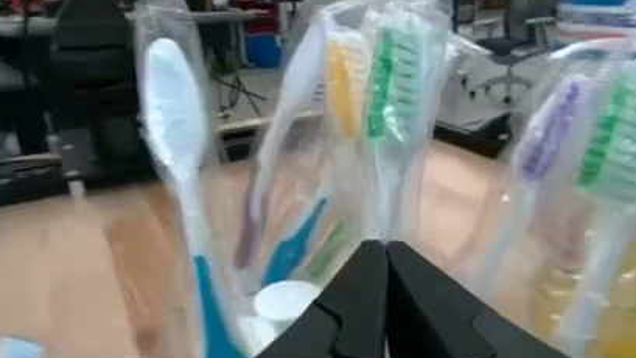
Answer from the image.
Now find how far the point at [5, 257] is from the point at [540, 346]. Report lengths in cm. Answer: I'd say 43.8 cm.
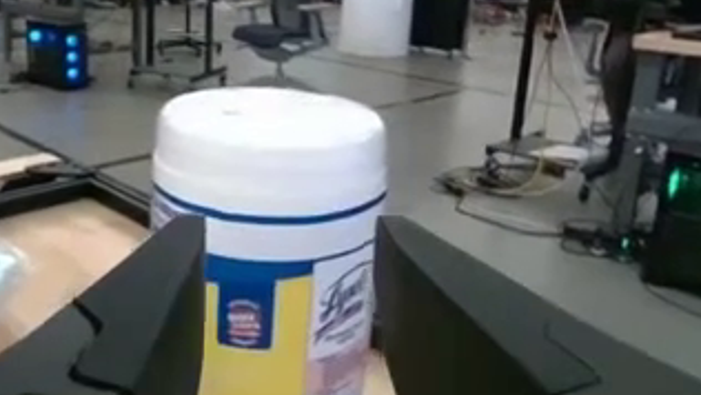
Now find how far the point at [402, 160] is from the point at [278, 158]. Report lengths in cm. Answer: I'd say 380.2 cm.
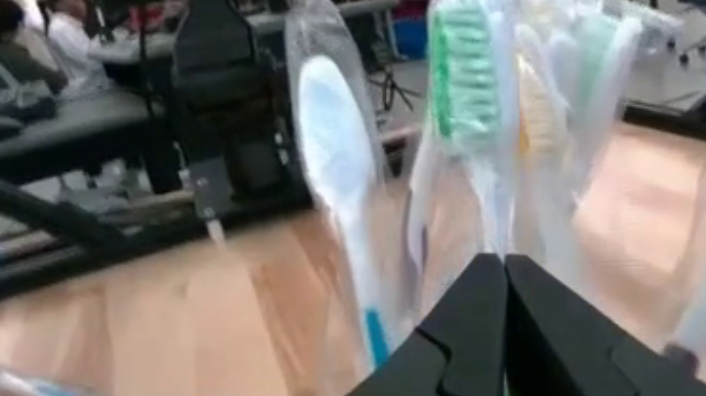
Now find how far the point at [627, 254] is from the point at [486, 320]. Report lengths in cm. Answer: I'd say 33.2 cm.
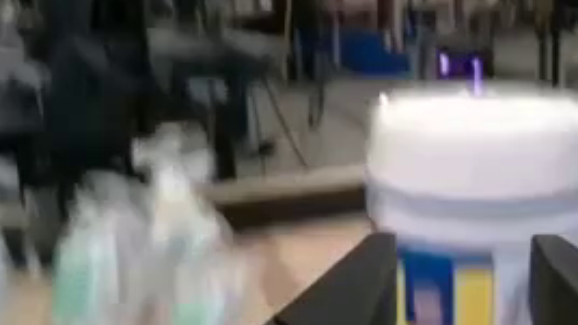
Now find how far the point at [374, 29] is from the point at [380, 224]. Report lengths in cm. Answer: I'd say 589.4 cm.
